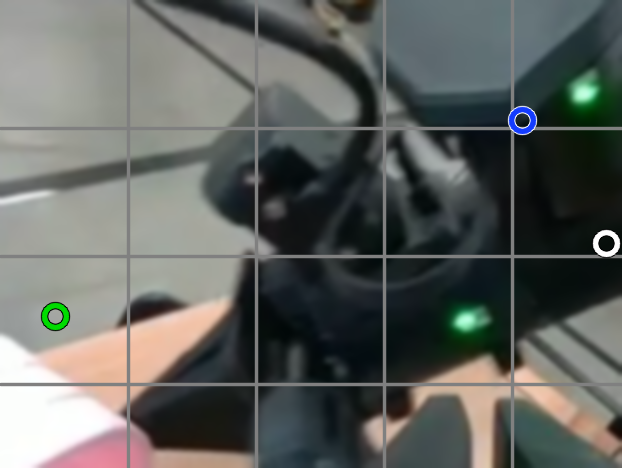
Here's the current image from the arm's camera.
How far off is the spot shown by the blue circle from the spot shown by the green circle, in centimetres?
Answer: 183
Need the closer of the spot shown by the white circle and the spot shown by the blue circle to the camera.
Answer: spot shown by the blue circle
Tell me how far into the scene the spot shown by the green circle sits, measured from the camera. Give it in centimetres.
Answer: 193
